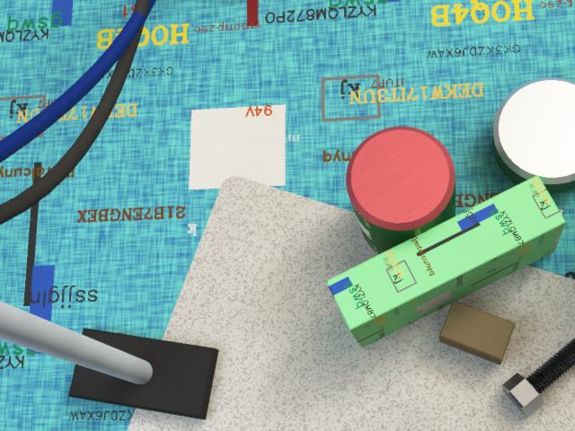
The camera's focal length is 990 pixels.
Estimate the distance from the camera to the block at (476, 332). Answer in meters. Digits only.
0.713
camera to the box at (448, 261) distance pls
Answer in meters. Digits only.
0.670
What's the additional depth of the surface at (248, 189) compared with the can at (400, 185) (meters)? Digits only.
0.134
Could you tell me how far apart the box at (448, 261) and the surface at (456, 289) really are (meters)? Digits only.
0.046
What's farther from the viewpoint: the surface at (367, 162) or the surface at (236, 256)?
surface at (236, 256)
How far apart, point to point, are the block at (476, 332) and the surface at (397, 265) (meters)? Digits only.
0.088
Can you tell if the surface at (397, 265) is closer to the camera than the surface at (176, 289)? Reply YES or NO.
YES.
